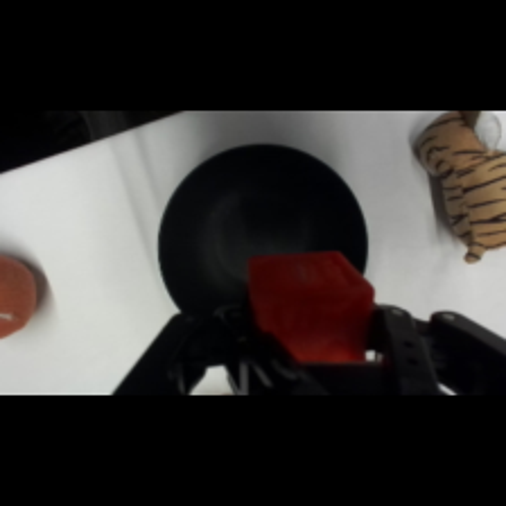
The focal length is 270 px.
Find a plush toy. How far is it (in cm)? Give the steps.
Location: (19, 294)
Opposite edges: (18, 263), (18, 330)
Apparent span = 330 - 263 = 67 px
Real span ≈ 6.8 cm
Depth = focal length · real span / apparent span = 270 · 6.8 / 67 = 27.4 cm
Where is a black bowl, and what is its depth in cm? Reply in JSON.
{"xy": [240, 204], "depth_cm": 28.1}
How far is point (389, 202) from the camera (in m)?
0.278
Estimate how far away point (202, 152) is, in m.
0.275
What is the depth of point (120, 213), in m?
0.289
